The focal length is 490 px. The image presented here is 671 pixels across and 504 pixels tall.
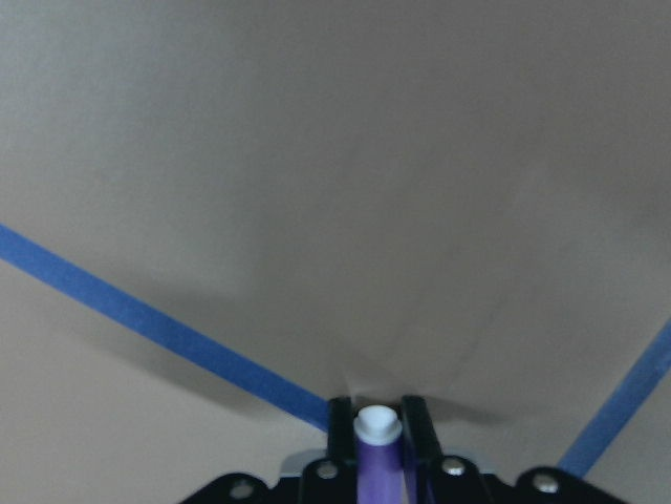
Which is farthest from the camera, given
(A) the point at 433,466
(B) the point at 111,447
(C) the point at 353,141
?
(B) the point at 111,447

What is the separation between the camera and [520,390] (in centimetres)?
15.0

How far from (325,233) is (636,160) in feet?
0.29

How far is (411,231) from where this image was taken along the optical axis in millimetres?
141

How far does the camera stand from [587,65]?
129mm

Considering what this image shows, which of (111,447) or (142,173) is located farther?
(111,447)

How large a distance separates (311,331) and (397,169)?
55 millimetres

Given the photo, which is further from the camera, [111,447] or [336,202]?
[111,447]

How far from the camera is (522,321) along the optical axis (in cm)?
14.5

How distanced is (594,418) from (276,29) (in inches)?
5.86

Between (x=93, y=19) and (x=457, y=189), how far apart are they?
0.11m

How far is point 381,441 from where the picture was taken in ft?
0.43

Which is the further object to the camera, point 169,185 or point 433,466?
point 169,185

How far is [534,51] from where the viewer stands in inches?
5.09

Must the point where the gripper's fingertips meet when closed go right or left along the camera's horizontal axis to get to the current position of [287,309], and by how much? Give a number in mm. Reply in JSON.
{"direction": "left", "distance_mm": 28}

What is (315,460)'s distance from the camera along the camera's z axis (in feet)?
0.38

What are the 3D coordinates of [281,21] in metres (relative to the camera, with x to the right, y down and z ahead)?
(-0.015, -0.062, 0.130)

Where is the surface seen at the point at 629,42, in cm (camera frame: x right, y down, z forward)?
(7.7, -5.6, 12.8)

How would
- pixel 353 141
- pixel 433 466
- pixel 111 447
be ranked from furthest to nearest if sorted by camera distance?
1. pixel 111 447
2. pixel 353 141
3. pixel 433 466

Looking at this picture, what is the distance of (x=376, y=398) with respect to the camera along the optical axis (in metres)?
0.15

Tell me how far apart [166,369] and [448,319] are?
89 millimetres

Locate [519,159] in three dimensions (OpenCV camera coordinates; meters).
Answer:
(0.050, -0.026, 0.135)

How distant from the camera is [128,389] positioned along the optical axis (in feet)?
0.51

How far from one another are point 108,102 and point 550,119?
12.3 cm

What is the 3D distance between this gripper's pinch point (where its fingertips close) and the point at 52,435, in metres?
0.11

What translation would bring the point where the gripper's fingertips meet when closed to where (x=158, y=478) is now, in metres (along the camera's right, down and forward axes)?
(-0.073, 0.018, 0.002)
